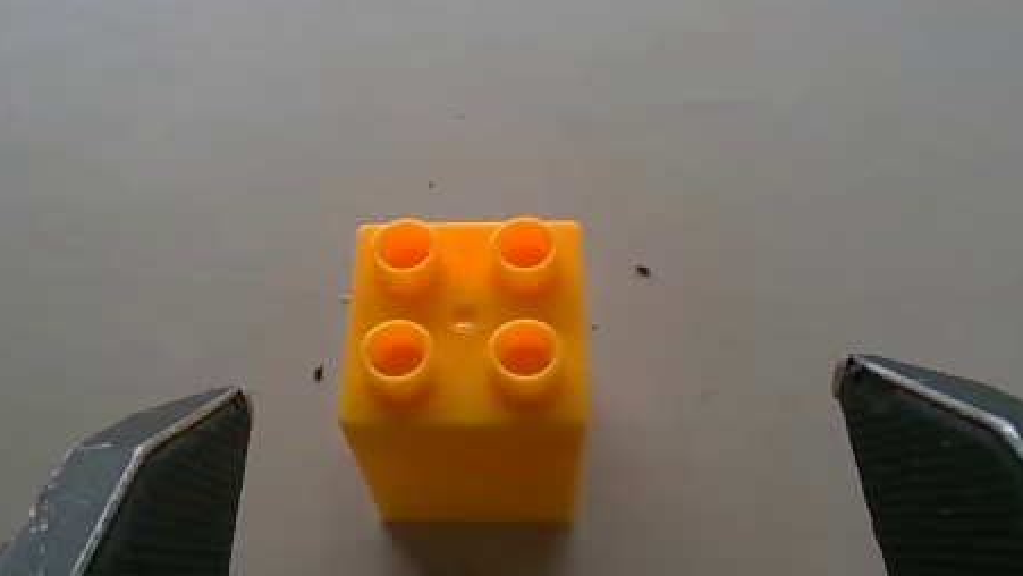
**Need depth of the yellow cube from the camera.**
I'd say 0.115 m.

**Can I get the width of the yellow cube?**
0.031 m, roughly.

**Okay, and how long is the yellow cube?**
around 0.046 m

